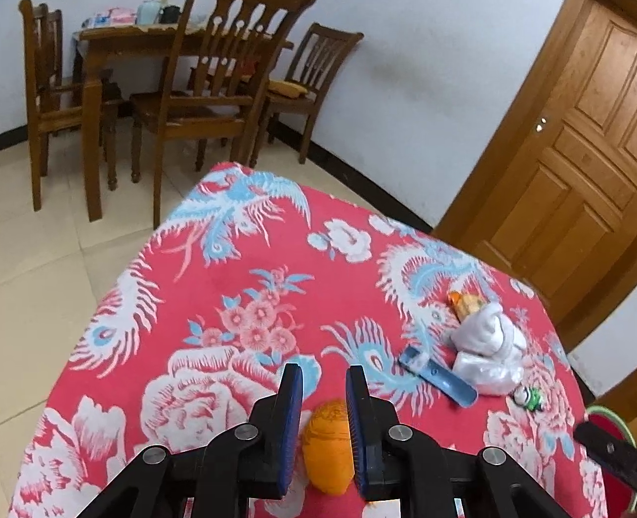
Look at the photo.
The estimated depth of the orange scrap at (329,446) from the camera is 13.6 cm.
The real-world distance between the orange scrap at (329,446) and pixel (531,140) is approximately 167.8 cm.
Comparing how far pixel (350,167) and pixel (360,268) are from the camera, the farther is pixel (350,167).
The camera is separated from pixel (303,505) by 12.9 cm.
